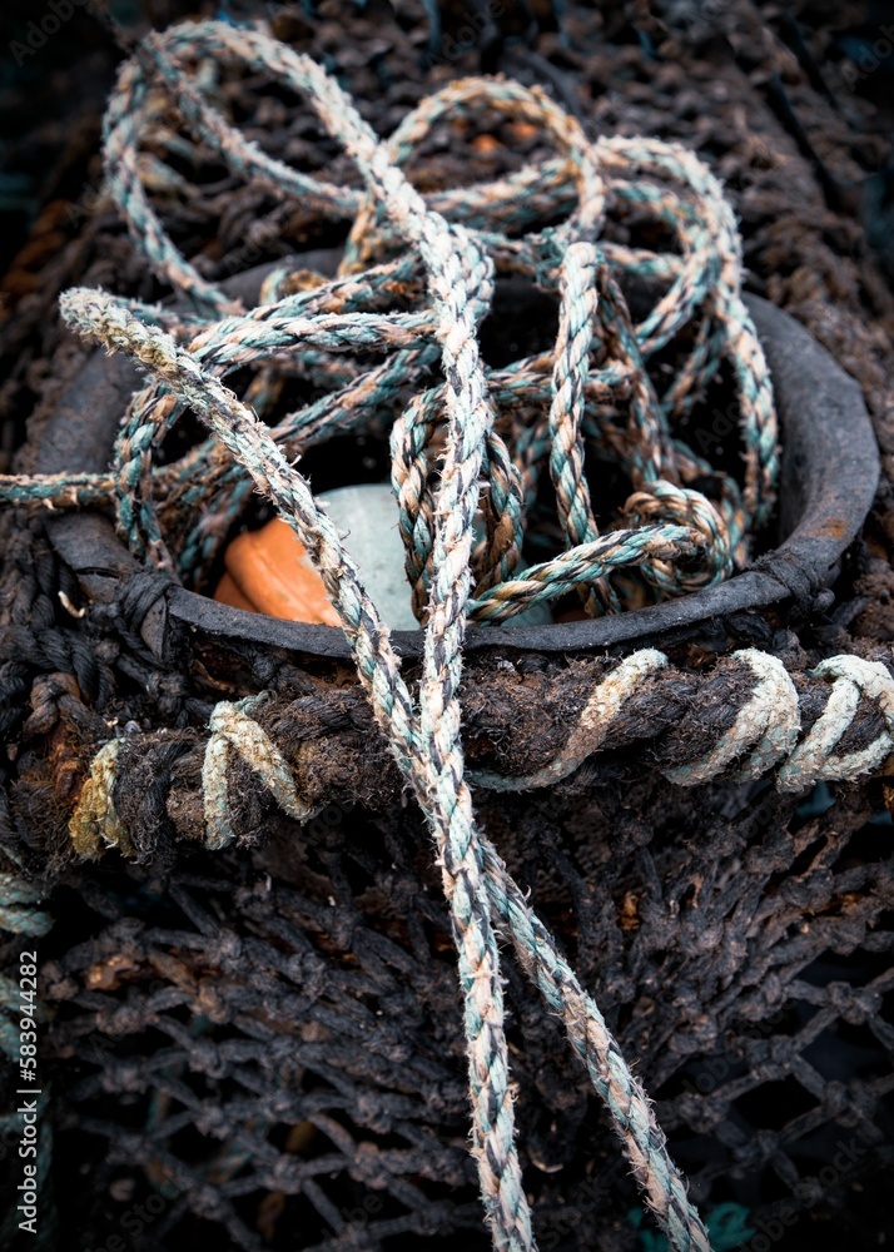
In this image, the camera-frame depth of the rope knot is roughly 494 mm.
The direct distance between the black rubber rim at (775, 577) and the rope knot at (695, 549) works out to 27 mm.
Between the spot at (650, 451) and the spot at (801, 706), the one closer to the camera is the spot at (801, 706).
